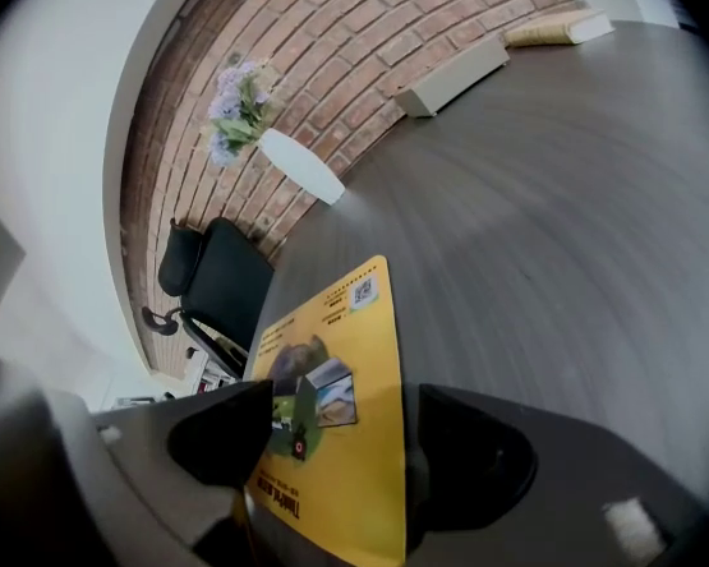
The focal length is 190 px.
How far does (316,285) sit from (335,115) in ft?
1.50

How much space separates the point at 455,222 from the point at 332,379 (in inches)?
6.44

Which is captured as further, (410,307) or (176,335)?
(176,335)

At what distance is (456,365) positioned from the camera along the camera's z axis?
0.09m

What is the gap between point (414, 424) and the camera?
0.292 feet

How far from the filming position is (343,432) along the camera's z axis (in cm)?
11.6

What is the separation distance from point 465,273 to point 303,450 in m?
0.19

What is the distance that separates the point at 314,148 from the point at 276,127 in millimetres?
121

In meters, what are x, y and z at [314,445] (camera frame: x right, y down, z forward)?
(-0.031, 0.131, 0.125)

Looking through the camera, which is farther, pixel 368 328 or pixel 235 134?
pixel 235 134

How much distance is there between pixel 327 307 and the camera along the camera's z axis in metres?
0.22

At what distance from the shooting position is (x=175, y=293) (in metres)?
0.63

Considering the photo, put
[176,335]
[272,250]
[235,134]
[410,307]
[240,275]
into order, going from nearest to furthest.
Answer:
[410,307] → [235,134] → [240,275] → [272,250] → [176,335]

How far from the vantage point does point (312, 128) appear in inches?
16.79

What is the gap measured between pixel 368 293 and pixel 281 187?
529 millimetres

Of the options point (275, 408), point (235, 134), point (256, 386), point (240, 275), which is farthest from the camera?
point (240, 275)

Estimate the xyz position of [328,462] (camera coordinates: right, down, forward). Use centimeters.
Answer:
(-1.7, 13.1, 10.8)

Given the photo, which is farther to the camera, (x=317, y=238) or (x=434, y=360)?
(x=317, y=238)

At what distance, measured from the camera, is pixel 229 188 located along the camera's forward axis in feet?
1.70

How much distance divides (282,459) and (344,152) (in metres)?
0.64

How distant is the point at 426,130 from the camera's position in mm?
275

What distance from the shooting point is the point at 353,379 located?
0.448ft

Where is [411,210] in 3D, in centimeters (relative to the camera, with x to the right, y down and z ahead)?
(6.0, -7.7, 19.2)
